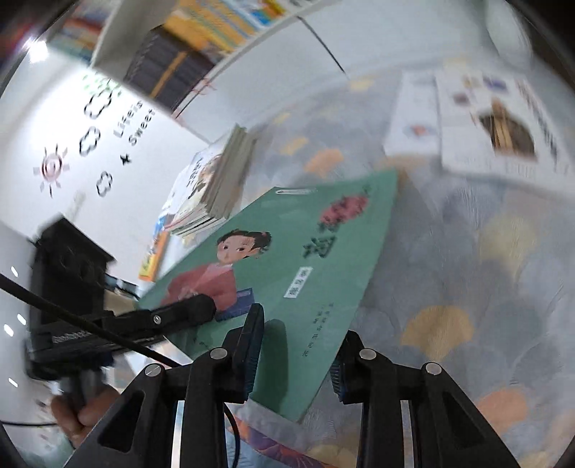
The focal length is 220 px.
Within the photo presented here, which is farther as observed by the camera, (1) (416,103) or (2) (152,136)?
(2) (152,136)

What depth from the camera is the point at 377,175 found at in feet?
0.669

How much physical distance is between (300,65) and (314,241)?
0.465 m

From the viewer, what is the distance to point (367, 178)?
208mm

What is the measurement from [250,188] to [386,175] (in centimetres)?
22.3

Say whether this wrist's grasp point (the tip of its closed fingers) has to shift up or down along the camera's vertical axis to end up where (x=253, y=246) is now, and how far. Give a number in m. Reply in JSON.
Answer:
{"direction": "up", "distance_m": 0.043}

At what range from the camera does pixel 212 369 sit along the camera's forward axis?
0.211 ft

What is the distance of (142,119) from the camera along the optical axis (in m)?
1.296

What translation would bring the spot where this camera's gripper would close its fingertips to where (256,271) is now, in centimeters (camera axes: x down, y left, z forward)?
(-2.5, 2.4, 2.0)

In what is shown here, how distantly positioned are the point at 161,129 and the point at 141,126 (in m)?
0.197

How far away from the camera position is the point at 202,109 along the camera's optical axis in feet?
1.657

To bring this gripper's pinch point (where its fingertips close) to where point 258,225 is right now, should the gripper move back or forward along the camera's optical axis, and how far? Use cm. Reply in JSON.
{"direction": "forward", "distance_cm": 7.1}

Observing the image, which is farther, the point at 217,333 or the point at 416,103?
the point at 416,103

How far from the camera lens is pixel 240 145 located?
0.398m

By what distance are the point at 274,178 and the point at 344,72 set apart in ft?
1.018

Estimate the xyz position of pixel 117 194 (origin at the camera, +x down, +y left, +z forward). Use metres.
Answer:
(-0.434, 1.249, 1.208)

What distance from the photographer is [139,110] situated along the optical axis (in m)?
1.256

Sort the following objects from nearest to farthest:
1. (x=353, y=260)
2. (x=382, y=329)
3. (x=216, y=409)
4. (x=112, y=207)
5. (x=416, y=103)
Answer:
(x=216, y=409) < (x=353, y=260) < (x=382, y=329) < (x=416, y=103) < (x=112, y=207)

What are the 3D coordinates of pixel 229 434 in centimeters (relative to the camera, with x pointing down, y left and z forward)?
(22.4, 7.5, 20.1)

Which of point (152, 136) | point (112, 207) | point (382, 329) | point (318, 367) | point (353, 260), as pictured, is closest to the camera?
point (318, 367)

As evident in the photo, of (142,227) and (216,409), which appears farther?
(142,227)

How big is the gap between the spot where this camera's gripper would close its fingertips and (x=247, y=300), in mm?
28

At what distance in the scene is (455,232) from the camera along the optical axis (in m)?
0.140

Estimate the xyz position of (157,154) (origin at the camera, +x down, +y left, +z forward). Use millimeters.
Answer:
(-816, 1083, 1447)

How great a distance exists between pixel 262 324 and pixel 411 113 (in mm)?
279

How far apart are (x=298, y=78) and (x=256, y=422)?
0.629 metres

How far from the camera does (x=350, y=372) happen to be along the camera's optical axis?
0.234 ft
